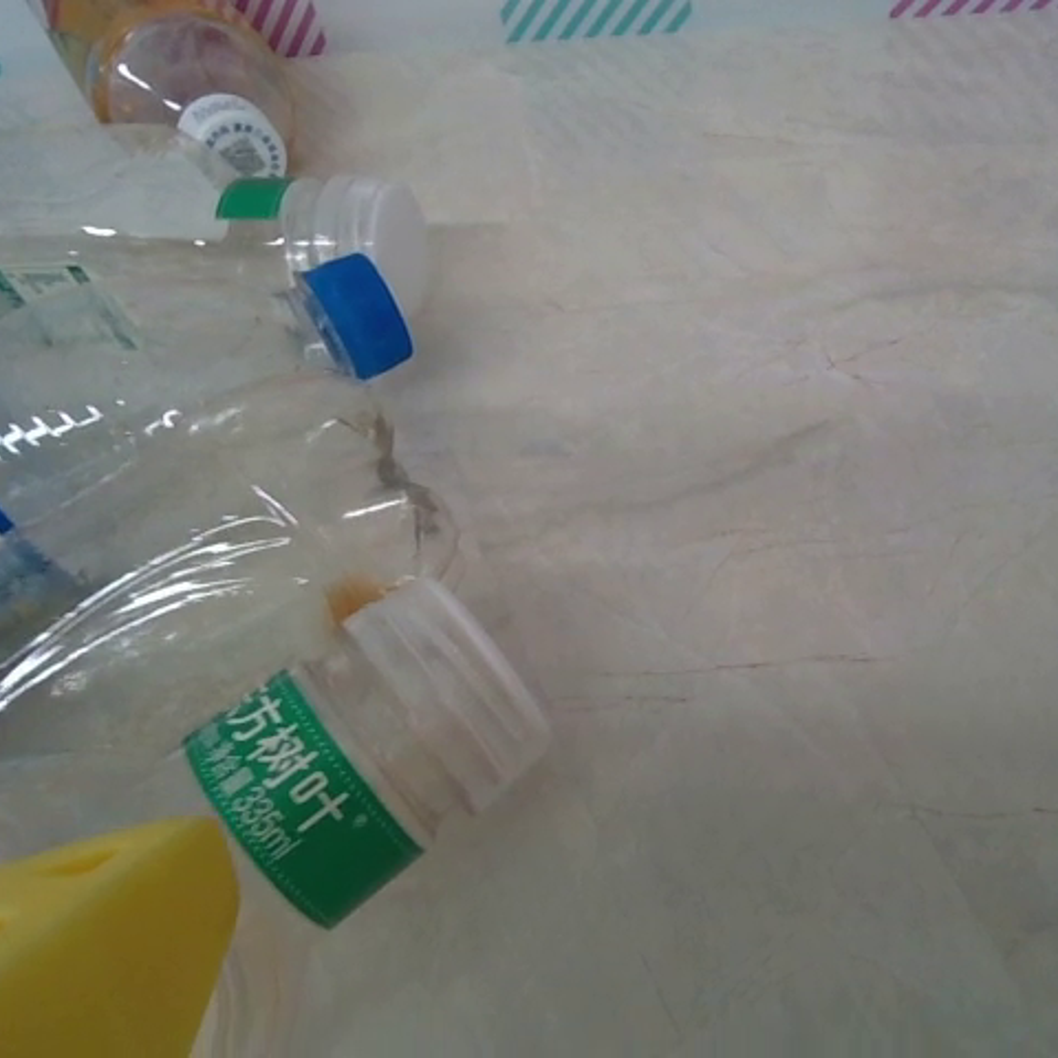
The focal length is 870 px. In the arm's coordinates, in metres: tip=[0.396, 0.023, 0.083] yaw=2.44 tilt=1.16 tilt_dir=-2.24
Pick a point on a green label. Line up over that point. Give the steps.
Green label: pixel (285, 787)
Where the gripper would land: (695, 1006)
Gap right in the image: about -0.057 m
Gap up in the image: about 0.020 m
Image right, in the arm's axes = (cos(yaw), sin(yaw)) = (cos(2.44), sin(2.44)) = (-0.764, 0.645)
Image up, in the arm's axes = (-sin(yaw), cos(yaw)) = (-0.645, -0.764)
Move = gap right * image right + gap up * image up = -0.057 * (-0.764, 0.645) + 0.020 * (-0.645, -0.764) = (0.031, -0.052) m
Target = tip + move = (0.396, 0.023) + (0.031, -0.052) = (0.427, -0.029) m
Distance to move = sqrt(0.031^2 + (-0.052)^2) = 0.061 m
Lined up before the move (within 0.02 m)? 0.061 >= 0.02, so no
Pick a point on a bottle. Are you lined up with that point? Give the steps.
Bottle: pixel (181, 65)
Where the gripper would land: (695, 1006)
Gap right in the image: about -0.161 m
Gap up in the image: about 0.273 m
Image right, in the arm's axes = (cos(yaw), sin(yaw)) = (cos(2.44), sin(2.44)) = (-0.764, 0.645)
Image up, in the arm's axes = (-sin(yaw), cos(yaw)) = (-0.645, -0.764)
Move = gap right * image right + gap up * image up = -0.161 * (-0.764, 0.645) + 0.273 * (-0.645, -0.764) = (-0.053, -0.312) m
Target = tip + move = (0.396, 0.023) + (-0.053, -0.312) = (0.343, -0.289) m
Distance to move = sqrt((-0.053)^2 + (-0.312)^2) = 0.316 m
Lined up (within 0.02 m)? 0.316 >= 0.02, so no
